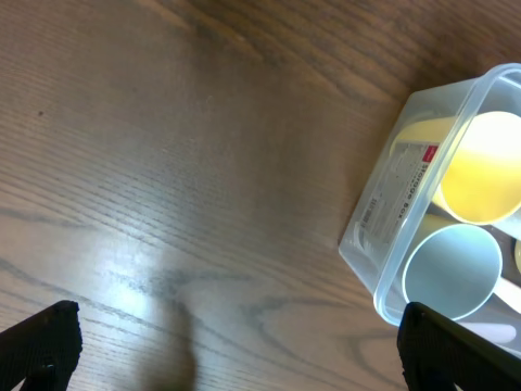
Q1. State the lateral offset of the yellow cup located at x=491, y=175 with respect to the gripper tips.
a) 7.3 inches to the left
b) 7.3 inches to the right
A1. b

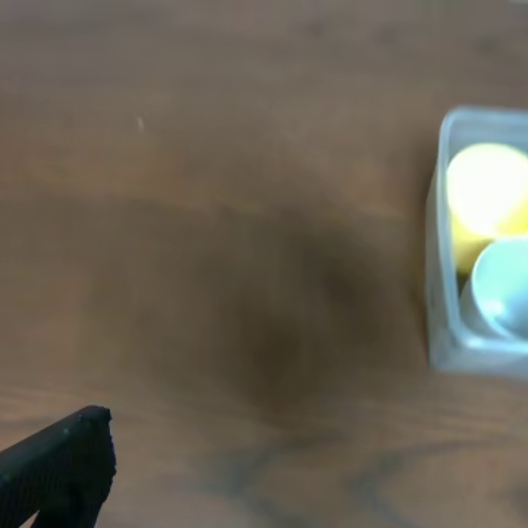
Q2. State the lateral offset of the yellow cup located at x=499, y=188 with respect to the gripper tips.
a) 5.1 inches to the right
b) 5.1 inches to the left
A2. a

